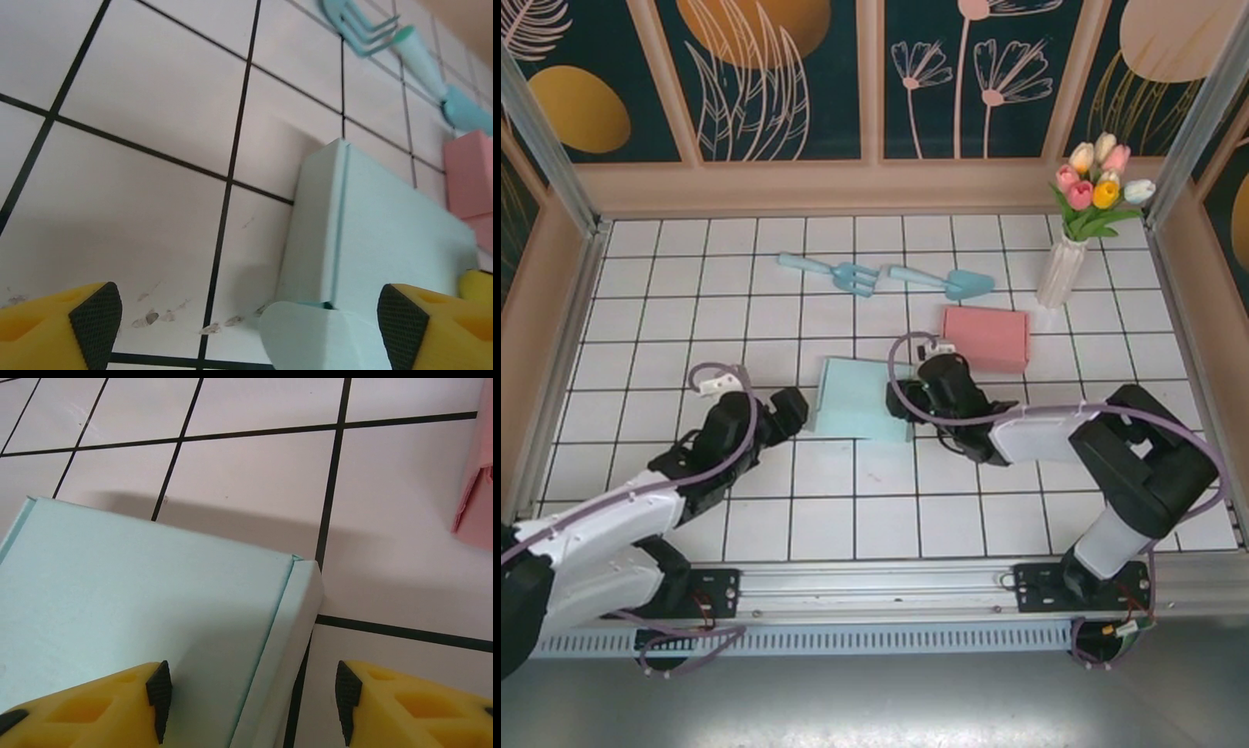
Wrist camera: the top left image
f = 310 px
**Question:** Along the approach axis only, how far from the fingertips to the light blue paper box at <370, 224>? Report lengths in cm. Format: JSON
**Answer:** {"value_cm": 8.3}

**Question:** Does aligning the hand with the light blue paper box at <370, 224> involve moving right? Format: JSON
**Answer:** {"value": true}

